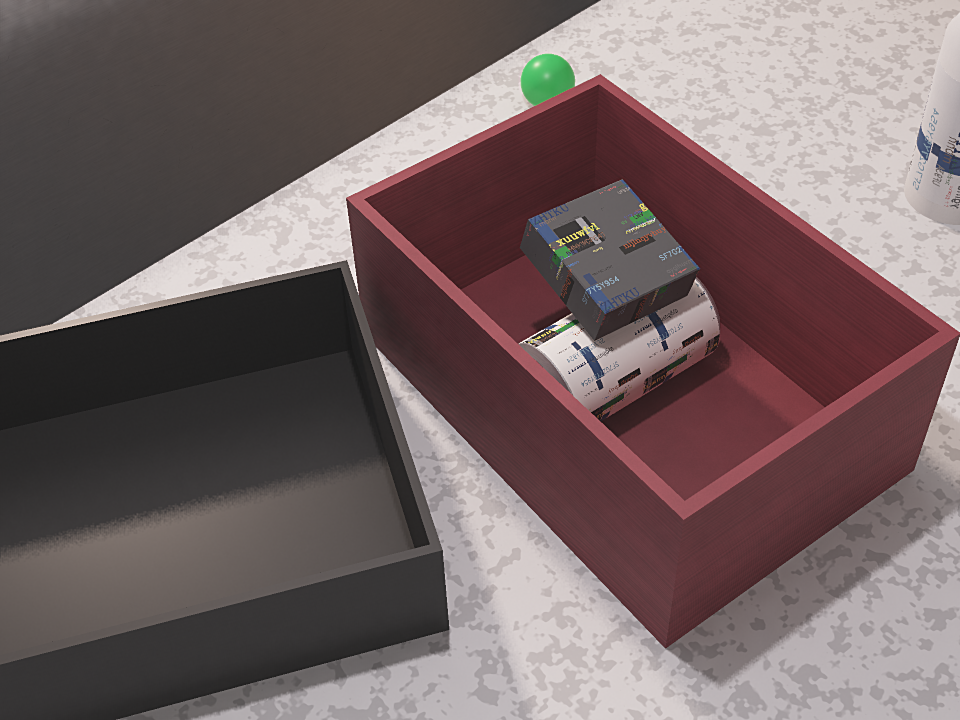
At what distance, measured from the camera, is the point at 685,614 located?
2.363ft

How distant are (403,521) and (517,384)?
0.121m

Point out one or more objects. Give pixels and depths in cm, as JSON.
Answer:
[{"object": "ball", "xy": [546, 78], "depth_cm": 102.6}]

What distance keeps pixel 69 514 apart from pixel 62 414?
8.0cm

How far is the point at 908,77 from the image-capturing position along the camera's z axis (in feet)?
3.522

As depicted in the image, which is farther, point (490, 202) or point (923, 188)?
point (923, 188)

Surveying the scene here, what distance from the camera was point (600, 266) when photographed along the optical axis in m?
0.786

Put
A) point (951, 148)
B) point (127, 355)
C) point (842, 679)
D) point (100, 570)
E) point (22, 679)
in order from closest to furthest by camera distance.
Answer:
point (22, 679) → point (842, 679) → point (100, 570) → point (127, 355) → point (951, 148)

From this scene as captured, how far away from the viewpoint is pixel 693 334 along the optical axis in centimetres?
82.1

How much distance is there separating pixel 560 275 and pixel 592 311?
32 millimetres

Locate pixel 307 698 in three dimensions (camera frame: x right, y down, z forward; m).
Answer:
(-0.092, 0.181, 0.719)

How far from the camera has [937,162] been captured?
927 millimetres

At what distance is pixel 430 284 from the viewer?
0.765 metres

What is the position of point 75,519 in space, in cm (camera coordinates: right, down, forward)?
(-24.1, 9.5, 79.9)

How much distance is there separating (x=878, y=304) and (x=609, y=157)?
23.3cm

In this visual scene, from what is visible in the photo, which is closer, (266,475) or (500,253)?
(266,475)

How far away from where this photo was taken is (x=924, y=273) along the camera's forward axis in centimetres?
92.3

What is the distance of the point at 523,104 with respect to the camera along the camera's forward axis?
1.064 m
